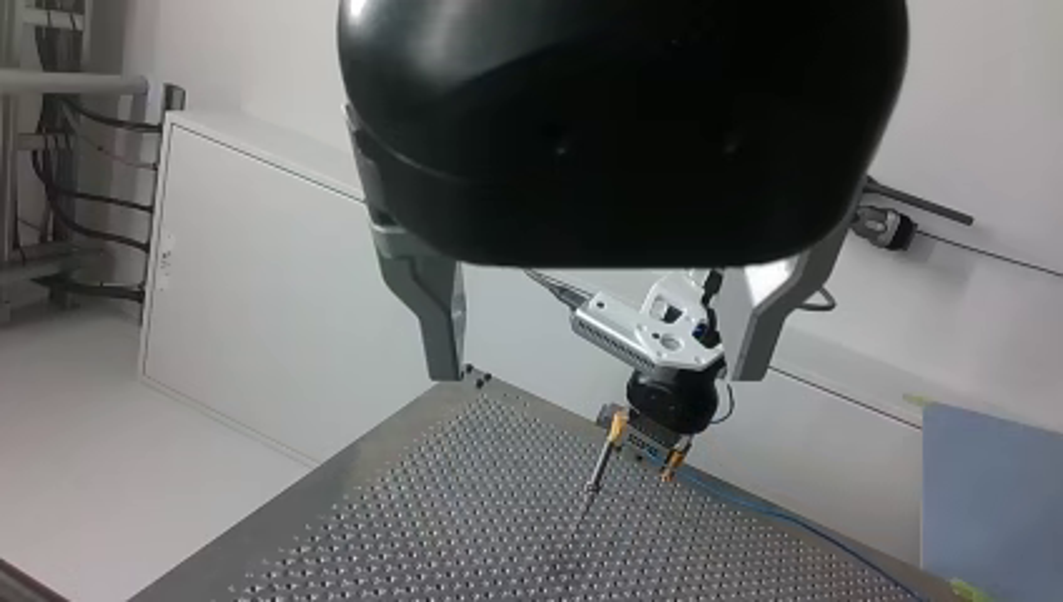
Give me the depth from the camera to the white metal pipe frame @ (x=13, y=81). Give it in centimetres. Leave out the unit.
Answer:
163
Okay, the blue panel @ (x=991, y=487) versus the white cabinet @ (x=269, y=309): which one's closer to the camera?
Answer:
blue panel
